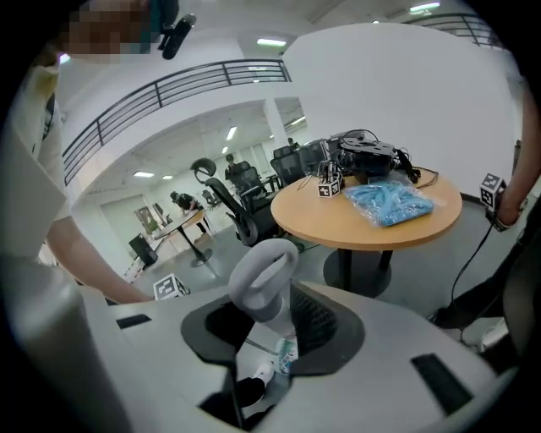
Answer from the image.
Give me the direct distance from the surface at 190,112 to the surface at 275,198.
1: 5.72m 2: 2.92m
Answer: 2: 2.92m
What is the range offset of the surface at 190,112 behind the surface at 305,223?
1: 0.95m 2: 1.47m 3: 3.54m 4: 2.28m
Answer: 2: 1.47m
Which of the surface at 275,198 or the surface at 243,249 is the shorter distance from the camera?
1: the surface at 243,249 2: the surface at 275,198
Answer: 2: the surface at 275,198
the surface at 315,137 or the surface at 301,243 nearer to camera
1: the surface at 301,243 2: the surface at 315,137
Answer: 1: the surface at 301,243
